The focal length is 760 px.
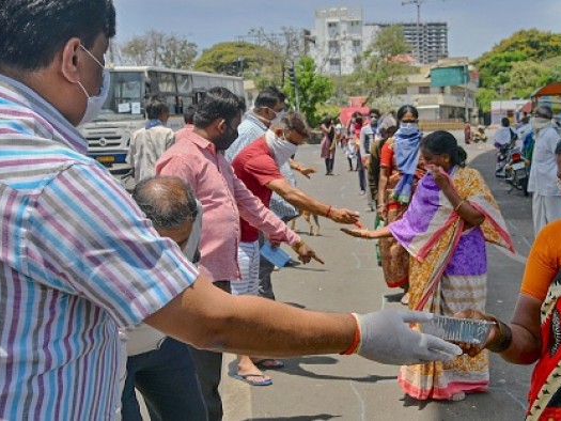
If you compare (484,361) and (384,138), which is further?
(384,138)

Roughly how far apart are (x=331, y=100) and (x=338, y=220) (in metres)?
62.1

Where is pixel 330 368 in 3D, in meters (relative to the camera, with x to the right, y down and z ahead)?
(0.36, 1.14, 5.49)

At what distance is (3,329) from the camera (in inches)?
57.7

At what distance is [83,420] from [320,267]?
296 inches

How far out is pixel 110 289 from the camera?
1.43 meters

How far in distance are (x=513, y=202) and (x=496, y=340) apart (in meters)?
12.6

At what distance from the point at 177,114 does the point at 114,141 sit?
4.96m

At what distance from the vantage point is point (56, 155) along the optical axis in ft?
4.72

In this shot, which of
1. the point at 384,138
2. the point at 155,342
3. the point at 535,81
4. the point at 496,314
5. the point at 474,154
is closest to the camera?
the point at 155,342

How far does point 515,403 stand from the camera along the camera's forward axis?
468cm

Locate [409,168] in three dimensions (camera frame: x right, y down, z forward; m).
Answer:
(1.20, -0.39, 6.98)

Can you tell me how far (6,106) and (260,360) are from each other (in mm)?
4253

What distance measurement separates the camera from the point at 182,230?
10.3 ft

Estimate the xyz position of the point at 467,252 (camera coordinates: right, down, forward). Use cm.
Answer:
(120, 27, 482)

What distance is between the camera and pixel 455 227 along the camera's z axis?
4798 mm

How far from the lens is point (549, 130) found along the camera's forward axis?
9.40 m

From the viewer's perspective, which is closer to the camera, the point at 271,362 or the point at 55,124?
the point at 55,124

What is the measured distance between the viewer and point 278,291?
7.81 metres

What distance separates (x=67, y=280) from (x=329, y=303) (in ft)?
19.1

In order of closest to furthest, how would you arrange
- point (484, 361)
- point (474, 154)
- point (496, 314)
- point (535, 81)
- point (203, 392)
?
point (203, 392) → point (484, 361) → point (496, 314) → point (474, 154) → point (535, 81)

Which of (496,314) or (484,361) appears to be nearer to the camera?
(484,361)

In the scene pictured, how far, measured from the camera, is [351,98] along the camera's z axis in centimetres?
6193
